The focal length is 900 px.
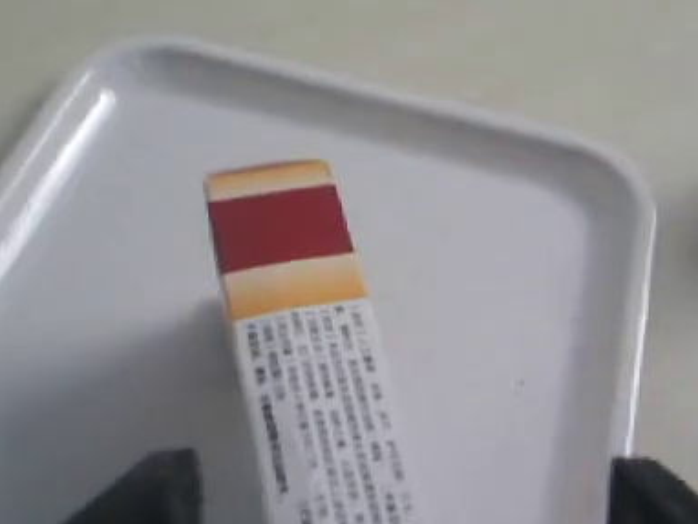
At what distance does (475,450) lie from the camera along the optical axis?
0.796 ft

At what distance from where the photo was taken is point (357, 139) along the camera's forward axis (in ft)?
0.993

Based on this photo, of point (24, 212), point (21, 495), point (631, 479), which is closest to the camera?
point (631, 479)

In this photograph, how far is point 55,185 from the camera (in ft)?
0.944

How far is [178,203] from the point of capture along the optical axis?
0.938 ft

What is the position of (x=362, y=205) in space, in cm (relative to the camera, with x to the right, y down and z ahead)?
(0.4, -1.8, 28.8)

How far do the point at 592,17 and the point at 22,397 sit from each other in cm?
24.4

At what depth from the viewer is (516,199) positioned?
291 mm

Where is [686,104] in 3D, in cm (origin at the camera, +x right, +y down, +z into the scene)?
(12.2, -5.7, 32.1)

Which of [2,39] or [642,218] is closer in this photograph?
[642,218]

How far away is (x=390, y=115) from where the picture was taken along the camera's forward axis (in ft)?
0.996

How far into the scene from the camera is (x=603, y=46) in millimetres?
336

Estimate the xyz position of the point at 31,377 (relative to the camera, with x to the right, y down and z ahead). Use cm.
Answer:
(-8.6, 3.1, 25.1)

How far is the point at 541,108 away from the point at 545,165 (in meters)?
0.031

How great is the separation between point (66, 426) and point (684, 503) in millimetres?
184

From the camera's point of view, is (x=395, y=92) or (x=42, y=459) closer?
(x=42, y=459)

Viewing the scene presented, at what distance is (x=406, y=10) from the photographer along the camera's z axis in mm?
343

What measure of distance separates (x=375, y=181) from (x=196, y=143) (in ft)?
0.197

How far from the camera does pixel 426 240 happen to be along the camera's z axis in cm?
28.1

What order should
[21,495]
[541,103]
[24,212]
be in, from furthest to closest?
[541,103], [24,212], [21,495]

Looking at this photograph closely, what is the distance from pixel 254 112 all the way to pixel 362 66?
1.78 inches

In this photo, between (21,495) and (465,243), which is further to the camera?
(465,243)

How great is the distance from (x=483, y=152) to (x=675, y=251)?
0.070 meters
